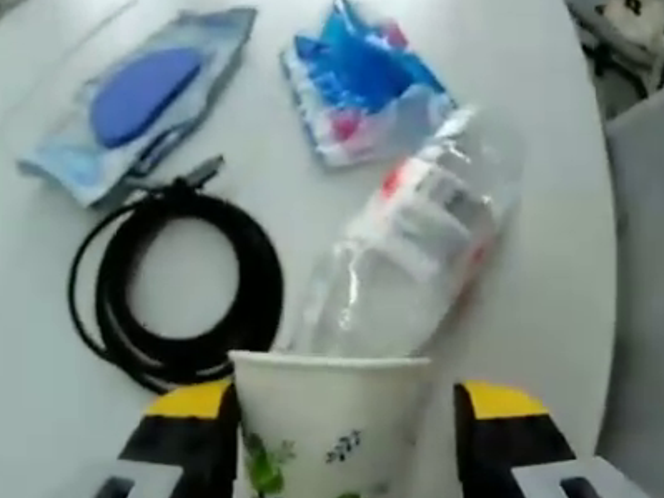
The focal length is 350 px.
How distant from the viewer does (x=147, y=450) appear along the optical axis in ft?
0.226

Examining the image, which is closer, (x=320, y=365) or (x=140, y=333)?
(x=320, y=365)

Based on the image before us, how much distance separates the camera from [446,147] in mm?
153

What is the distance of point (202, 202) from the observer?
0.598ft

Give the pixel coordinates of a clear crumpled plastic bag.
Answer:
(421, 239)

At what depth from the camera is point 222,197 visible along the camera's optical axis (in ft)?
0.642

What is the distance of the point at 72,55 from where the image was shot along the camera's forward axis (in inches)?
11.11

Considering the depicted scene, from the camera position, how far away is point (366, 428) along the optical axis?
3.40 inches

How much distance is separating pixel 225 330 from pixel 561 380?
0.573 ft

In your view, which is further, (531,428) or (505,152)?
(505,152)

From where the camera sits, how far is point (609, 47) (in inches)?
44.24

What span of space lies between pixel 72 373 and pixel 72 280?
0.185 ft

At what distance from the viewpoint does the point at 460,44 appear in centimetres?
27.4

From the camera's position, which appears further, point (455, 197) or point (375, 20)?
point (375, 20)

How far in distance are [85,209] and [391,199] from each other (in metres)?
0.195

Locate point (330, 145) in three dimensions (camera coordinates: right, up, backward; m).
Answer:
(-0.001, 0.061, -0.203)

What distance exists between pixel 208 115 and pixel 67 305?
15.7 centimetres

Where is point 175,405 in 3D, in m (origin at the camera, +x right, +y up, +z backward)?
(-0.046, -0.046, -0.090)
